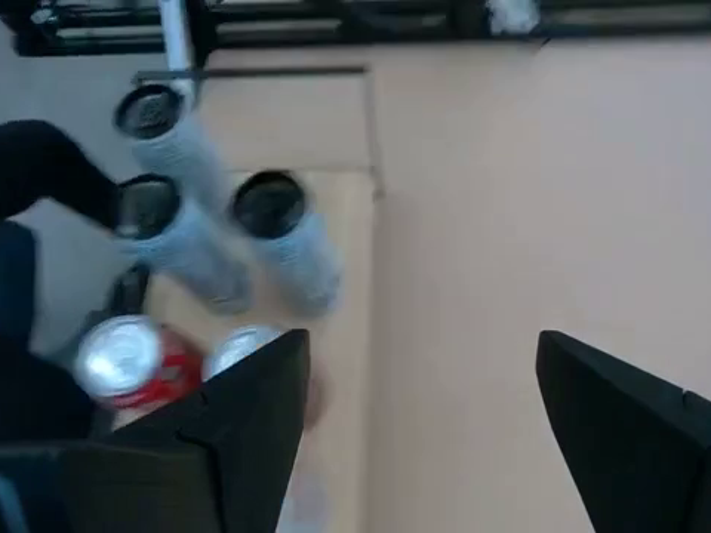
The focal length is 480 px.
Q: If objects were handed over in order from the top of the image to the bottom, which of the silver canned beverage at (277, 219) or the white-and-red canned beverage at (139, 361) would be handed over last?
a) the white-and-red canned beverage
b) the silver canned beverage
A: a) the white-and-red canned beverage
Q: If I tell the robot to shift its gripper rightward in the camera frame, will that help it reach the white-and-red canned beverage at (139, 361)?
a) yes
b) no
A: b) no
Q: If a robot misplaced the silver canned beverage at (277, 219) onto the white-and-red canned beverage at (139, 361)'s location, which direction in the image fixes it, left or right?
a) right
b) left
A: a) right
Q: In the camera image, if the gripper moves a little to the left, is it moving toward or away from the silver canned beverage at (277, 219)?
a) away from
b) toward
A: b) toward
